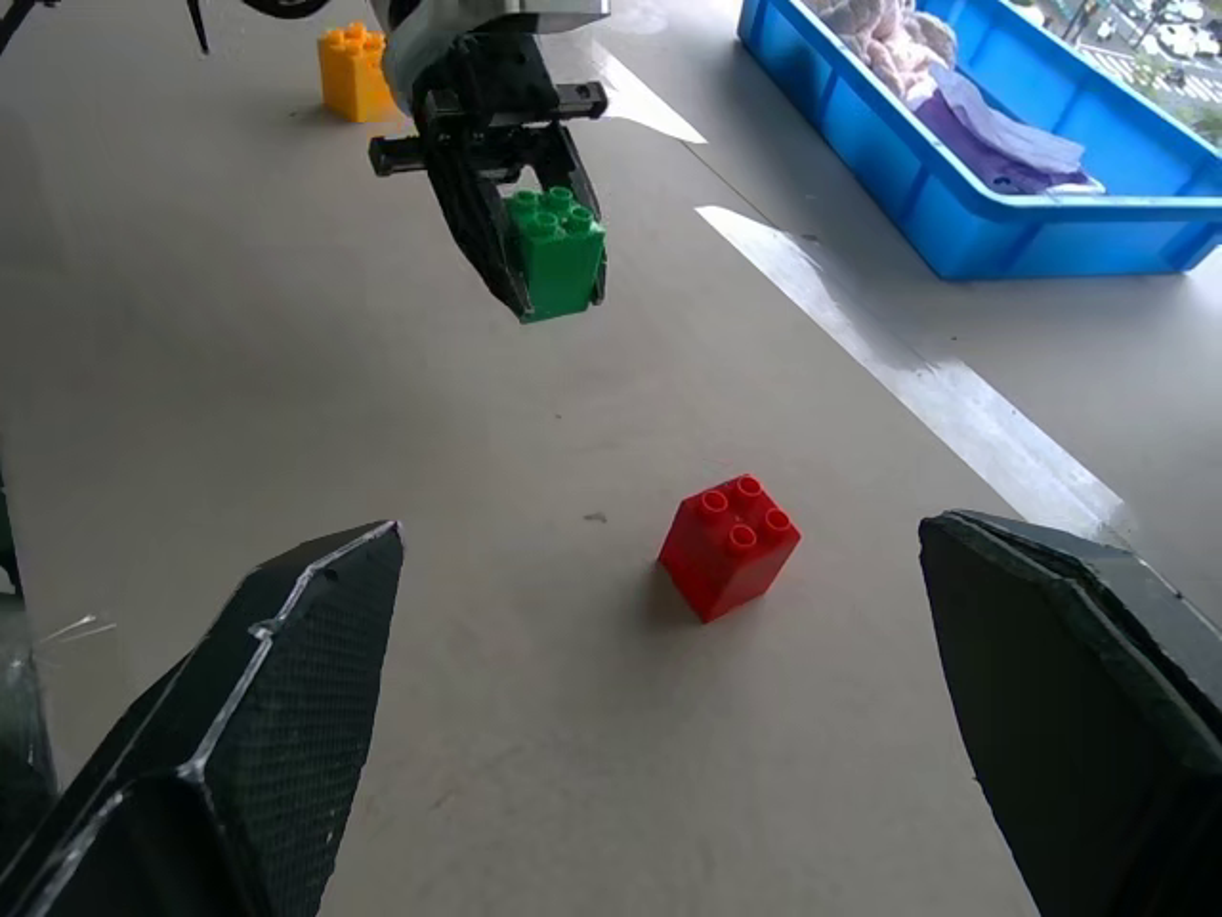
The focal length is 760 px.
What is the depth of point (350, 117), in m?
0.409
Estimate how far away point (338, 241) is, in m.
0.345
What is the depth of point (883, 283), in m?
0.406
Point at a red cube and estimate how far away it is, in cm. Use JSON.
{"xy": [732, 539], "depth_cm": 22.9}
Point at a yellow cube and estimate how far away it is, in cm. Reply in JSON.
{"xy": [350, 52], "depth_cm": 38.3}
